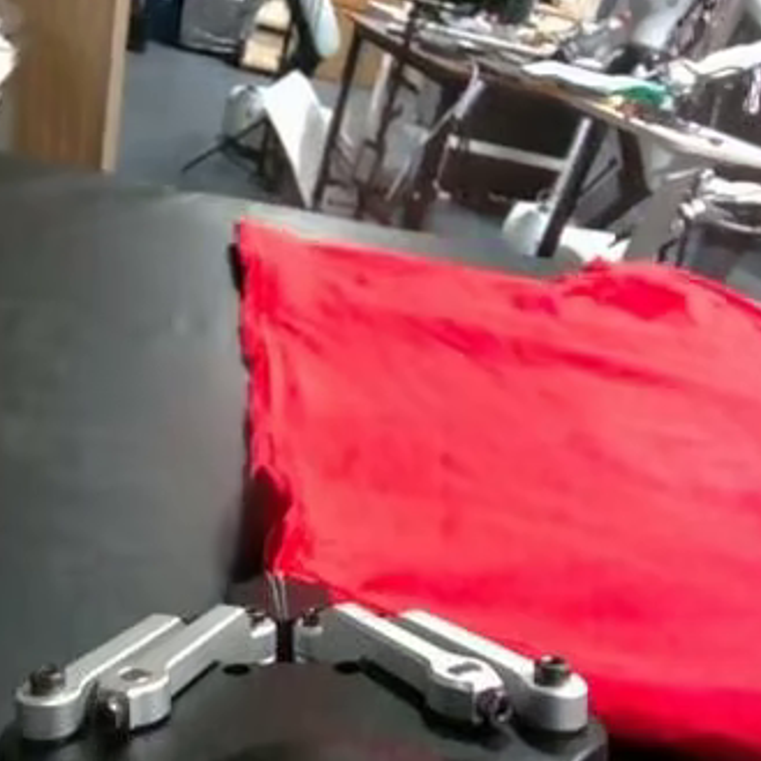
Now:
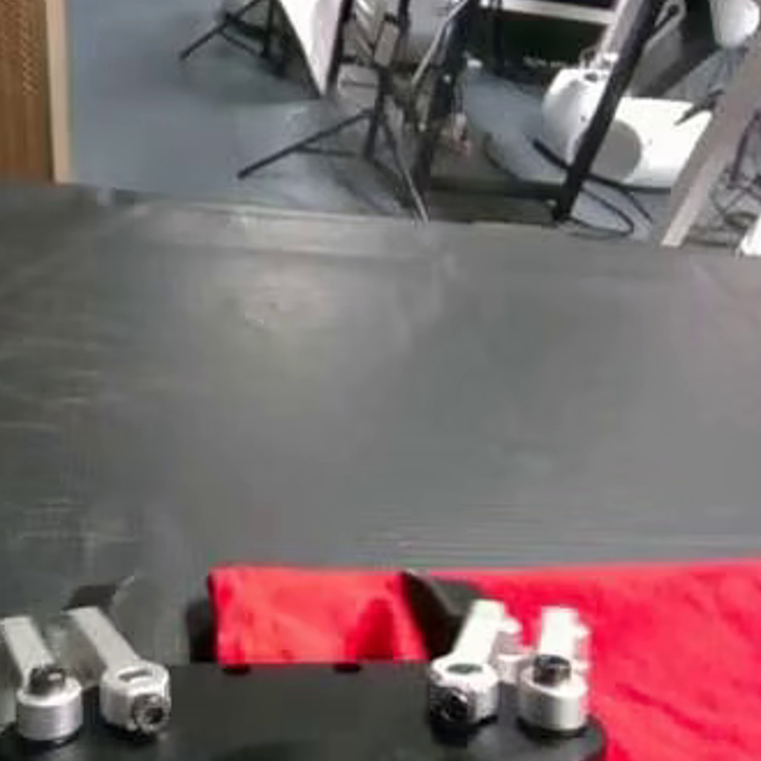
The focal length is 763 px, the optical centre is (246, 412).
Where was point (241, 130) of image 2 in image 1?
hidden
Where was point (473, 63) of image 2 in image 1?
[442, 195]
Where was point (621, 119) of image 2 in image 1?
[566, 244]
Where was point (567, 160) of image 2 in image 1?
hidden
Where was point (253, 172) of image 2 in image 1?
hidden
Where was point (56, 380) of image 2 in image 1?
[144, 264]
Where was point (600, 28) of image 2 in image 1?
[555, 174]
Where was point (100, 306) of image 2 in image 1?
[166, 238]
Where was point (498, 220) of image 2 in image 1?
hidden
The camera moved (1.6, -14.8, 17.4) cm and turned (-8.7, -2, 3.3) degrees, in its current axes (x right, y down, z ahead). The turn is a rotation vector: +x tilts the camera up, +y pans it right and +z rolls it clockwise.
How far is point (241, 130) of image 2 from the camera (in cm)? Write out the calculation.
In image 1: hidden, so can't triangulate
Estimated depth ≈ 250.3 cm
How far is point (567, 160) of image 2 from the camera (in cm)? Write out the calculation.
In image 1: hidden, so can't triangulate
Estimated depth ≈ 263.7 cm
